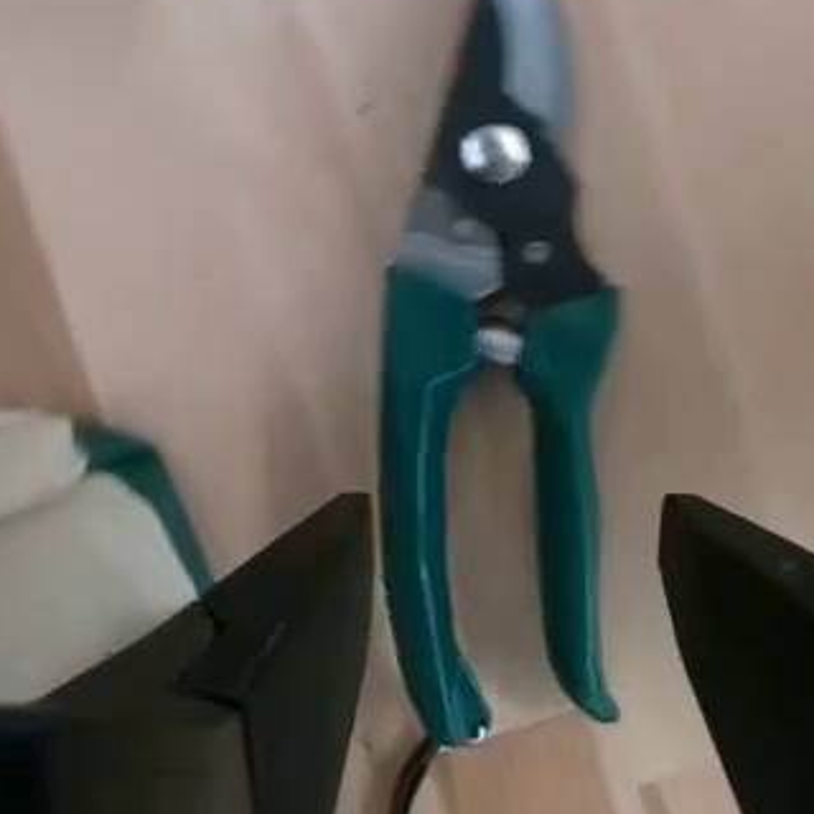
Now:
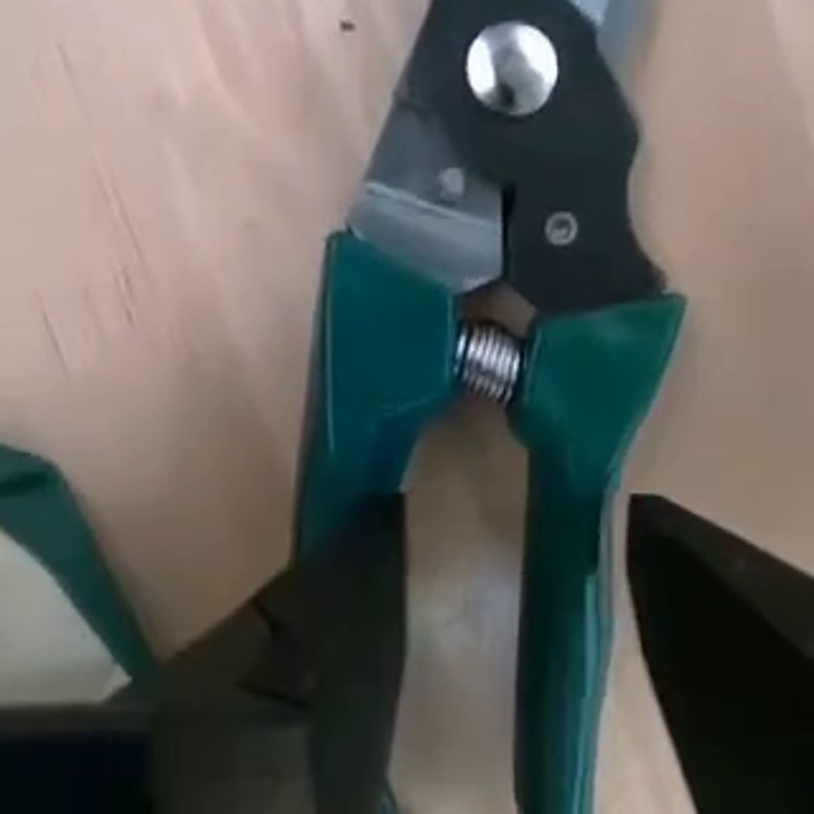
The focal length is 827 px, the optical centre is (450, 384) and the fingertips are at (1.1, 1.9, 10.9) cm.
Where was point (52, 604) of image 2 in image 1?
[156, 542]
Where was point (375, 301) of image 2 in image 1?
[420, 310]
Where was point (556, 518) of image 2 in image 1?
[553, 445]
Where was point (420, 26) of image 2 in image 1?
[434, 129]
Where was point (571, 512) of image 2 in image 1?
[562, 439]
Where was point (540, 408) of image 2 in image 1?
[535, 370]
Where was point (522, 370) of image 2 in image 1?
[521, 346]
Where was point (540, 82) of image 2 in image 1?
[514, 162]
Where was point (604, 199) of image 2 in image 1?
[562, 231]
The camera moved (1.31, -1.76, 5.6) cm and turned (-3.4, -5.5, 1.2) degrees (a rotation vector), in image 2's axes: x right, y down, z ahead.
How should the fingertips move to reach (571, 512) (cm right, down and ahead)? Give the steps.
Match in image 1: (562, 439)
Lens distortion: small
Without the rotation = (562, 439) rotated by (3.4, 5.5, -1.2) degrees = (644, 387)
Disparity in y = 387 - 512 = -125 px
Pixels from centre = 387 - 384 = 3 px
Depth = (focal length * move down - pixels from centre * move ahead) / disparity = (827 * (-1.76) - 3 * 5.6) / (-125) = (-1455.52 - 16.8) / (-125) = -1472.32 / (-125) = 11.8 cm
Right of the camera = (x - centre x) * depth / focal length = (571 - 450) * 11.8 / 827 = 1.7 cm
Down from the camera = (y - centre y) * depth / focal length = (512 - 384) * 11.8 / 827 = 1.8 cm
From the fingertips = (right, down, depth) - fingertips = (1.7, 1.8, 11.8) - (1.1, 1.9, 10.9) = (0.6, -0.1, 0.9) cm
Between the fingers? maybe
